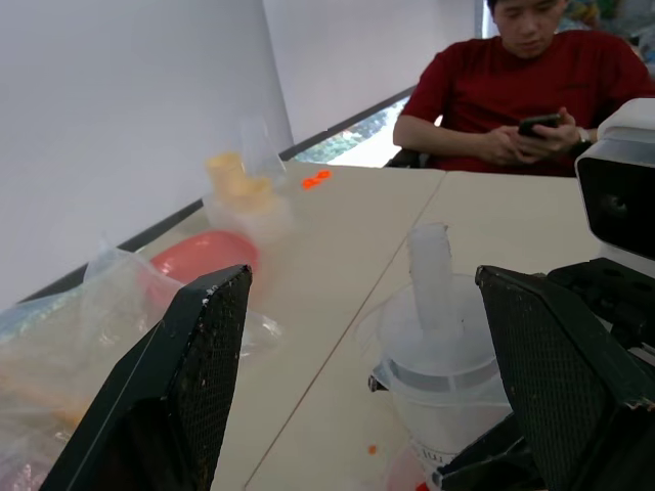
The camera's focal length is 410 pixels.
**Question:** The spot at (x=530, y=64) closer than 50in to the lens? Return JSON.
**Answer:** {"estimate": true}

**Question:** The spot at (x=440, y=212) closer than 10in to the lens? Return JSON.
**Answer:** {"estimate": false}

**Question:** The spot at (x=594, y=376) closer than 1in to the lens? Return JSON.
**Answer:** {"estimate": false}

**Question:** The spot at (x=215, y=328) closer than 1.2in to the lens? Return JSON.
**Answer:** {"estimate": false}

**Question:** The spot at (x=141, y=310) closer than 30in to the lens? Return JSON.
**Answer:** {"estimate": true}

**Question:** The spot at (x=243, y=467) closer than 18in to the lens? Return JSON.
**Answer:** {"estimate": true}

